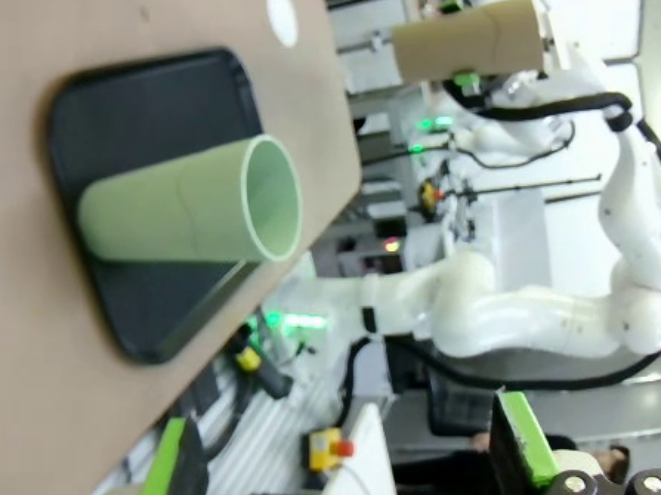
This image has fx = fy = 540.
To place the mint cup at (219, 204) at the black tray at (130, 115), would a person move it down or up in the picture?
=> Up.
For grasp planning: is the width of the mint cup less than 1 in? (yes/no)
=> No.
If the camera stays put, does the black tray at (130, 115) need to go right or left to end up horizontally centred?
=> Right.
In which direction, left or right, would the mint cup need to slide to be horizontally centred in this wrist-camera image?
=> Right.
